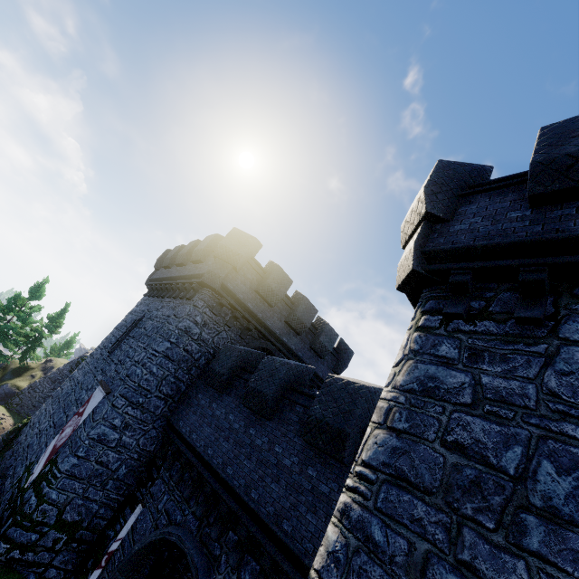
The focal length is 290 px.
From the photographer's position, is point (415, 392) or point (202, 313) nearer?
point (415, 392)

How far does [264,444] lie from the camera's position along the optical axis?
8.41 m

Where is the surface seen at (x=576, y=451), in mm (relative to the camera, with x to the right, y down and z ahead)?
(3072, 1736, 3096)

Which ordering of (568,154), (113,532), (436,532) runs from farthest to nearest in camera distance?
1. (113,532)
2. (568,154)
3. (436,532)

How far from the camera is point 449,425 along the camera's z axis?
3.96 m

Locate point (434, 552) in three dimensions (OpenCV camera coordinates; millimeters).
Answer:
(1615, 2924, 3221)

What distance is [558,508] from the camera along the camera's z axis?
291 cm

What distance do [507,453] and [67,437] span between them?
1433 centimetres

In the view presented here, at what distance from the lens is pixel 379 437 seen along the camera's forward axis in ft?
14.5

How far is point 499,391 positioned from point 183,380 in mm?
11969

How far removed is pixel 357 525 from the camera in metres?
3.82

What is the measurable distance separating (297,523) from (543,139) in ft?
29.9

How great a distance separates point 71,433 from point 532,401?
576 inches

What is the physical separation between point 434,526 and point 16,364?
47.8 metres

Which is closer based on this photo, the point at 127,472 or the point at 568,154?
the point at 568,154

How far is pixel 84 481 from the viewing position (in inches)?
413

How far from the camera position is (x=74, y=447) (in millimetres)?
10602

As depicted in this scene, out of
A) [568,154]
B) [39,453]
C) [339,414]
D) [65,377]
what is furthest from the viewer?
[65,377]

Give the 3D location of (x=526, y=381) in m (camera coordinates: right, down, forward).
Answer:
(3.09, 1.20, 3.79)

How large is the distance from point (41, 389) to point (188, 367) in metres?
29.7

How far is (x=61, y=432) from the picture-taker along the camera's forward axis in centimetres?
1209

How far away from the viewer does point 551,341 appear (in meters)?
3.92

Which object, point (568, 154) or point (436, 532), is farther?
point (568, 154)
